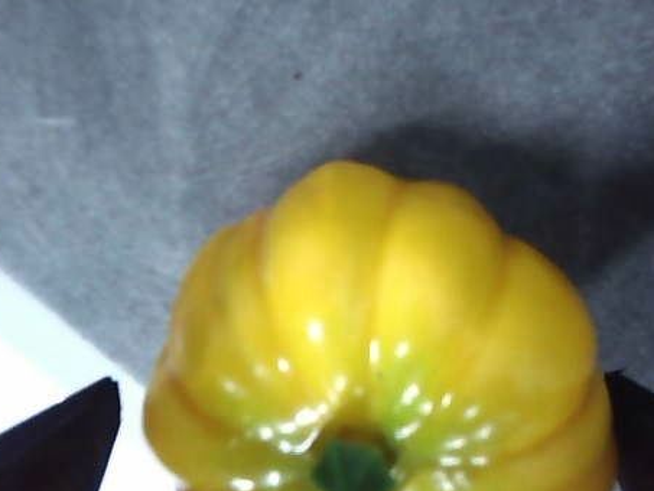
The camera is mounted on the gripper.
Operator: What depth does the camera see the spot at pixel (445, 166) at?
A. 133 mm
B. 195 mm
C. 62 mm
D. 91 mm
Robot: A
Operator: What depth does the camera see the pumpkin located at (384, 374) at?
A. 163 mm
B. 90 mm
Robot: B
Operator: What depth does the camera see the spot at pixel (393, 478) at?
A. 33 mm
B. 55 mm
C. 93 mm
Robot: C
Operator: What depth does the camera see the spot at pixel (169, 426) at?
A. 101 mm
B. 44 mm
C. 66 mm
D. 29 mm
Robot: A
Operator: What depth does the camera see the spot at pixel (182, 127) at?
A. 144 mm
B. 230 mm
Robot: A
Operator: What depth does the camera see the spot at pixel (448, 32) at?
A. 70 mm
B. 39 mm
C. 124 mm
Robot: C
